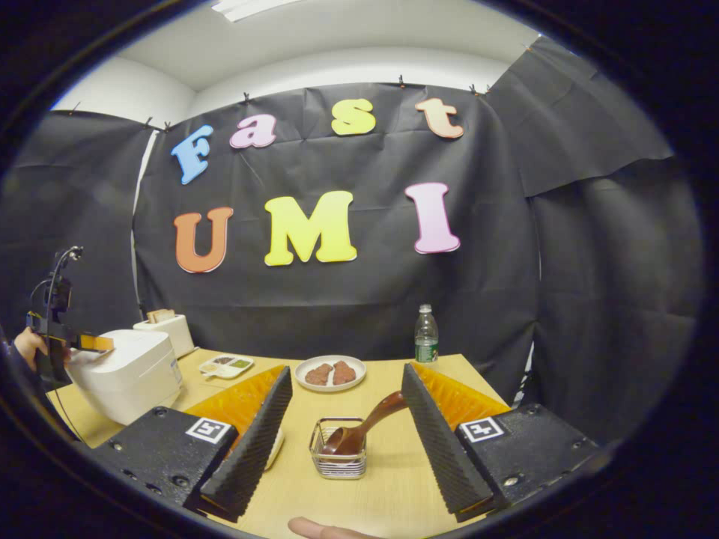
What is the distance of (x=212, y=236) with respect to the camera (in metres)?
0.86

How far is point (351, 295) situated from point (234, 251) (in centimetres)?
49.9

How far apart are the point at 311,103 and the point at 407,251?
941 millimetres

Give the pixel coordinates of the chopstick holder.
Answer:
(342,467)

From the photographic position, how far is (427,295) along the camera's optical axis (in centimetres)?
83.6

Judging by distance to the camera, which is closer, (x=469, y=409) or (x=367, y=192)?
(x=469, y=409)

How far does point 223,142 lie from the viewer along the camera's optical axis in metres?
0.87

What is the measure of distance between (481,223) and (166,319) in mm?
1255

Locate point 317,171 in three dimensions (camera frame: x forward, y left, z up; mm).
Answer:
(902, 165, 458)

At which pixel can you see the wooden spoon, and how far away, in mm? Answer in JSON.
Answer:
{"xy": [362, 430], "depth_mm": 263}

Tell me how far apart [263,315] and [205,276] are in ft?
1.04

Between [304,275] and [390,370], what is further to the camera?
[304,275]

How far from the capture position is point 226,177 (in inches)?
34.39

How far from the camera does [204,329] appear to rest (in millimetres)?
841

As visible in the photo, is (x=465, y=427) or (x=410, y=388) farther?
(x=410, y=388)

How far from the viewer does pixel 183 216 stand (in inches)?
33.72

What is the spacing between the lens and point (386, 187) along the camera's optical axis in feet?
2.86

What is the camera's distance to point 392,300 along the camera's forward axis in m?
0.84

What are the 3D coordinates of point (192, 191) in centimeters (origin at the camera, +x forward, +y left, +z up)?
(86.0, 76.5, 41.9)
